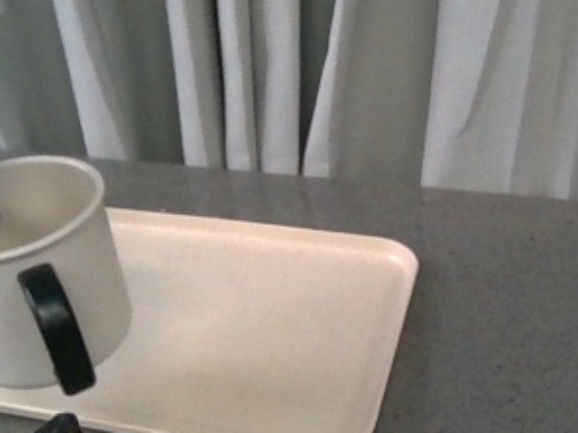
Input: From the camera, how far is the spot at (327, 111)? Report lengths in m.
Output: 0.685
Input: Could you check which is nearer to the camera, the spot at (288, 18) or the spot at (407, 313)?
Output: spot at (407, 313)
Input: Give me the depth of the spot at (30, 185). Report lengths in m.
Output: 0.445
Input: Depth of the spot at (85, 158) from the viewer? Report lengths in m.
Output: 0.800
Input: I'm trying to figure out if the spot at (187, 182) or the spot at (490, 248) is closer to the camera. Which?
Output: spot at (490, 248)
